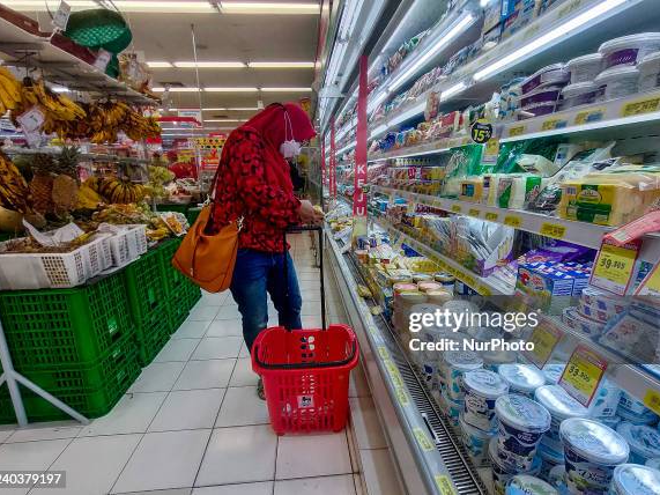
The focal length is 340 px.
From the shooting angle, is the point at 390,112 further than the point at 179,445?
Yes

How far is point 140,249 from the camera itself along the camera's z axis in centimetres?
230

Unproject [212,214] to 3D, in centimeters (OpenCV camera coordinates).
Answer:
(-60, -17, 173)

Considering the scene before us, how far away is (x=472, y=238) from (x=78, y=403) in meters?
2.25

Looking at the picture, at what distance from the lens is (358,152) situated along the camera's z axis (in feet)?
9.95

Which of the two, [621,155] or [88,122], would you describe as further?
[88,122]

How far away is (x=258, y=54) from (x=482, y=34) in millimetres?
7322

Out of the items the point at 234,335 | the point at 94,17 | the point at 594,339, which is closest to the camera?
the point at 594,339

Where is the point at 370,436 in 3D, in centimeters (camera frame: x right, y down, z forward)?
(20, 94, 169)

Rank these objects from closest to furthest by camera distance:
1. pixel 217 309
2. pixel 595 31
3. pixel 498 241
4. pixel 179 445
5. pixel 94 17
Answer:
pixel 595 31 → pixel 498 241 → pixel 179 445 → pixel 94 17 → pixel 217 309

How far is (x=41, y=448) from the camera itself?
1723 millimetres

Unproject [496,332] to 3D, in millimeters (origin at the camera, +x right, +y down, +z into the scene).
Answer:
(671, 342, 1356)

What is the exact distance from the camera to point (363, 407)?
1918 millimetres

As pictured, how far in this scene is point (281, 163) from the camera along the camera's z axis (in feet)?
5.71

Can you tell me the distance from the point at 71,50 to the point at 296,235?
5.44m

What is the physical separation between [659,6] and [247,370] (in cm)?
256

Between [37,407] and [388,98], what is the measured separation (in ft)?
10.9

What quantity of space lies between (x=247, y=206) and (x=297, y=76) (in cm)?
879

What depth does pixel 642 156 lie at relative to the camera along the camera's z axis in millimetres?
1050

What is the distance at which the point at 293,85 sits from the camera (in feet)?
32.8

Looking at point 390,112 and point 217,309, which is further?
point 217,309

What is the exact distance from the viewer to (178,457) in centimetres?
165

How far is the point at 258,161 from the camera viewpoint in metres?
1.57
